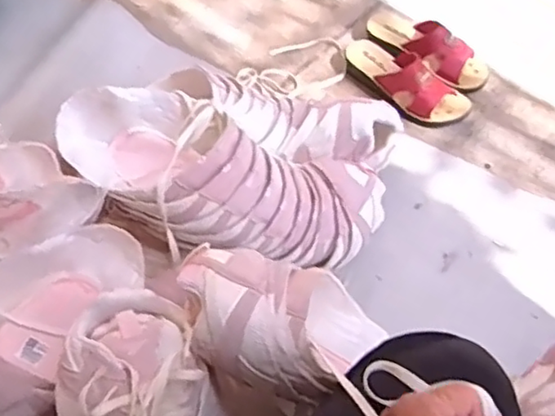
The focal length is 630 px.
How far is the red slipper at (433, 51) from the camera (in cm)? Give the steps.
Edge pixels: (372, 14), (487, 81)
Physical size across the line of sight: about 22.8 cm
Apparent size = sqrt((487 - 372)^2 + (81 - 14)^2) = 133 px
Distance = focal length * physical size / apparent size = 630 * 22.8 / 133 = 108.0 cm
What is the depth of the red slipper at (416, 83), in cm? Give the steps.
Edge pixels: (352, 41), (459, 120)
Physical size across the line of sight: about 21.9 cm
Apparent size = sqrt((459 - 352)^2 + (120 - 41)^2) = 133 px
Distance = focal length * physical size / apparent size = 630 * 21.9 / 133 = 103.7 cm
